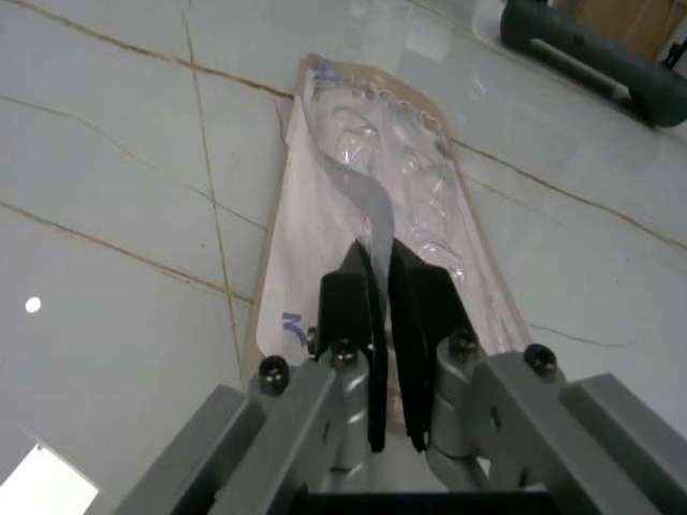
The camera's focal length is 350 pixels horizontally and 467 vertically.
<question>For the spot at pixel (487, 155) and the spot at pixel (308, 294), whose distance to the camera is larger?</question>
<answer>the spot at pixel (487, 155)</answer>
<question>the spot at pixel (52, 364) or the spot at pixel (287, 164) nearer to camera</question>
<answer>the spot at pixel (52, 364)</answer>
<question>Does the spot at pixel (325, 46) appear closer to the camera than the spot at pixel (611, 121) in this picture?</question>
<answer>yep</answer>
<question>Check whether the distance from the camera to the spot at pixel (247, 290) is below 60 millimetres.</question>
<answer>nope</answer>
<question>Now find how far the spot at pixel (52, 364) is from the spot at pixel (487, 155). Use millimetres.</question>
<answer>around 243 millimetres</answer>
